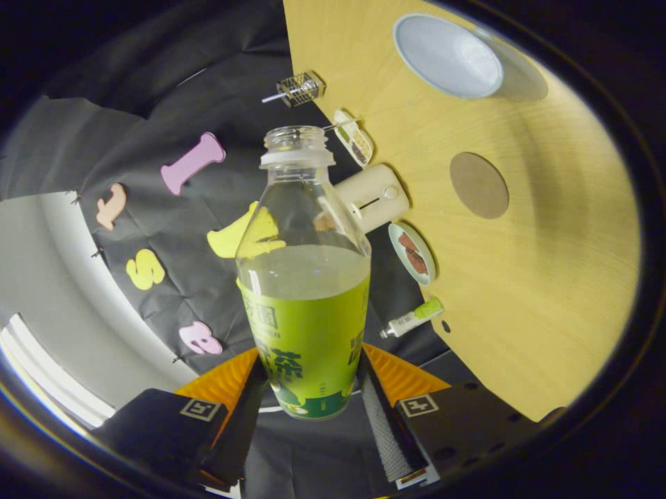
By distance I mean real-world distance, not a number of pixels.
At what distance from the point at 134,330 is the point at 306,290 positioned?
1674 mm

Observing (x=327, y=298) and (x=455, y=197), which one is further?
(x=455, y=197)

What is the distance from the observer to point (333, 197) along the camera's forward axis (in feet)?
0.298

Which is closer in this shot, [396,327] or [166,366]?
[396,327]

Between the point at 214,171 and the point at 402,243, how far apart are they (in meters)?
0.714

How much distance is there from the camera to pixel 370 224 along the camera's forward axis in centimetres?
48.8

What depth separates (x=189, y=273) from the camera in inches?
32.59

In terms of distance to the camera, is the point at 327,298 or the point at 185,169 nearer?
the point at 327,298

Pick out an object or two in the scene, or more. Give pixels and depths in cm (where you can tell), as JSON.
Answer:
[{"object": "small green-capped tube", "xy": [415, 319], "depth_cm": 60.5}, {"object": "uncapped clear bottle", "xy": [304, 278]}, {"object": "small wire rack", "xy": [300, 88]}, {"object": "round brown coaster", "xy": [479, 185], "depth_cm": 26.7}, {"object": "cream cylinder", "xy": [372, 196], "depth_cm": 44.6}, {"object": "white cup", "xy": [448, 55]}]

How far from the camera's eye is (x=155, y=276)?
0.827m

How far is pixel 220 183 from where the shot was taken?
2.314 feet

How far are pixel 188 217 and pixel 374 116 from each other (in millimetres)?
777

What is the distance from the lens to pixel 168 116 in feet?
1.864

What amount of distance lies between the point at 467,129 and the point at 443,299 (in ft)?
2.121

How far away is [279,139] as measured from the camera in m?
0.084

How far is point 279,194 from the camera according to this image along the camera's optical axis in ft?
0.280

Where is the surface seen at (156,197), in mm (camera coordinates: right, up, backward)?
(-745, 267, -706)

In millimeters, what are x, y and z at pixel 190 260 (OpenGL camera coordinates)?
(-602, -53, -809)
